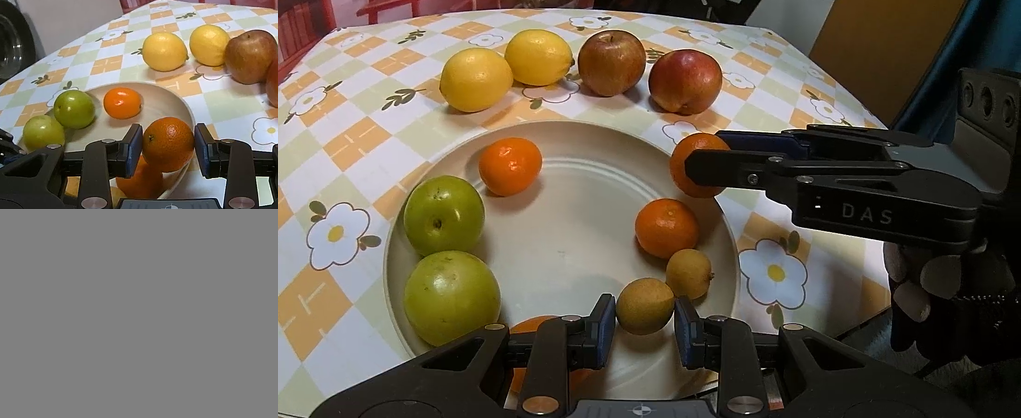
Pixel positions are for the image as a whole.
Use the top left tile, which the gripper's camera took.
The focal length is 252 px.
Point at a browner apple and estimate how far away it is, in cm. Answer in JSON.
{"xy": [252, 56], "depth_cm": 25.8}
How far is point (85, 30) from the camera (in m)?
1.325
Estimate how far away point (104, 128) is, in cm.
26.7
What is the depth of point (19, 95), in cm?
39.6
